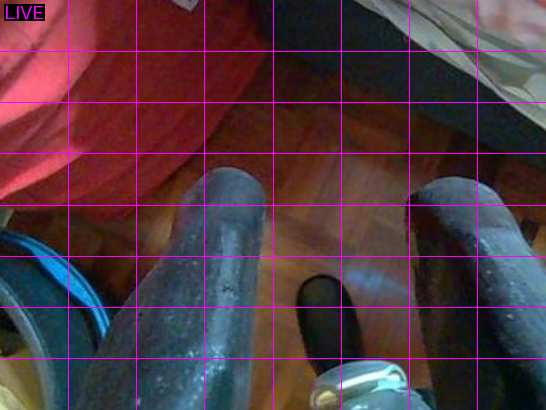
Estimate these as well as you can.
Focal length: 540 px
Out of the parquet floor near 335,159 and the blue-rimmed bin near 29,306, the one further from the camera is the parquet floor.
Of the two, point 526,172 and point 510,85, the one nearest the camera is point 510,85.
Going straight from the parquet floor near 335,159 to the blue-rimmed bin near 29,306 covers 16.1 in.
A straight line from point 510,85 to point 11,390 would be 21.2 in long.
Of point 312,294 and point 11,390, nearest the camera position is point 11,390.
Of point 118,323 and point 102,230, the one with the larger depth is point 102,230.
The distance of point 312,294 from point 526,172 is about 12.6 in.
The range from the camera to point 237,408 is 2.5 in.
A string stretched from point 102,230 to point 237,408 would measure 29.0 in.
